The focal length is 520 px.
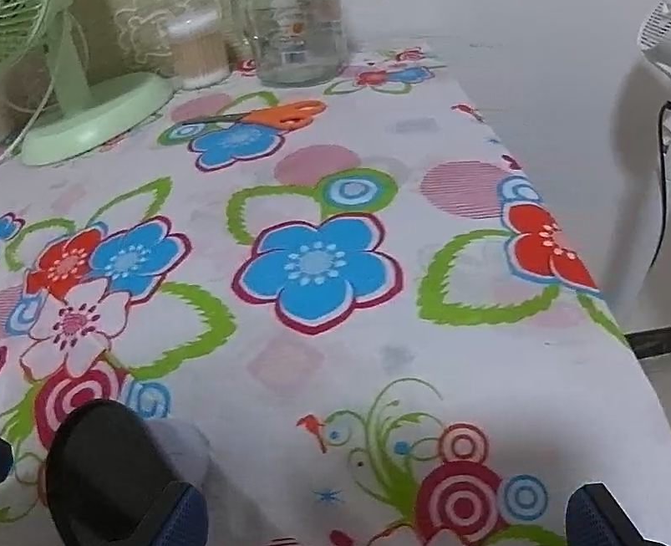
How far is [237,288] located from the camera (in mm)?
243

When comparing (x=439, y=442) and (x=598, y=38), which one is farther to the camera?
(x=598, y=38)

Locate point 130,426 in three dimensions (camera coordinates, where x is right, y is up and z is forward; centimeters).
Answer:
(-6.7, -4.7, 15.1)

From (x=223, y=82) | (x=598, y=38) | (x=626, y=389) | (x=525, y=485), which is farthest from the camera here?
(x=598, y=38)

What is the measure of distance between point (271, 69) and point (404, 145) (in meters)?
0.179

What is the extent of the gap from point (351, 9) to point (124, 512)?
55.1 cm

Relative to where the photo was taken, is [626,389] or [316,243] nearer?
[626,389]

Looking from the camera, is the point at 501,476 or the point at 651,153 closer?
the point at 501,476

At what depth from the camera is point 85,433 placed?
155mm

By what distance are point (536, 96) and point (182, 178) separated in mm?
478

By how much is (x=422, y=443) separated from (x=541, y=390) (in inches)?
1.97

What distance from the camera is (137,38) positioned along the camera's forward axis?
53.2cm

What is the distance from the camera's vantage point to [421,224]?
26.2 cm

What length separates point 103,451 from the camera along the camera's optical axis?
0.488ft

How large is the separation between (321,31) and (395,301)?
304mm

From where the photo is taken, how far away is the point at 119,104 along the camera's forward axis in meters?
0.454

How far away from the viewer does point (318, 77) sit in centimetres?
44.4

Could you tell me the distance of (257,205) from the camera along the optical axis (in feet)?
0.972

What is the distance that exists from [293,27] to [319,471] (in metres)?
0.374

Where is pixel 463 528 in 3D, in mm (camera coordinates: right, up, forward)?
(39, -78, 141)

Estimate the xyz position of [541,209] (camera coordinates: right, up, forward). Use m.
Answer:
(0.111, 0.037, 0.263)

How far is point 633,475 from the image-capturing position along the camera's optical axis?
0.469ft

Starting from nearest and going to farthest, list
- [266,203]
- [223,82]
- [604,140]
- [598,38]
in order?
[266,203]
[223,82]
[598,38]
[604,140]
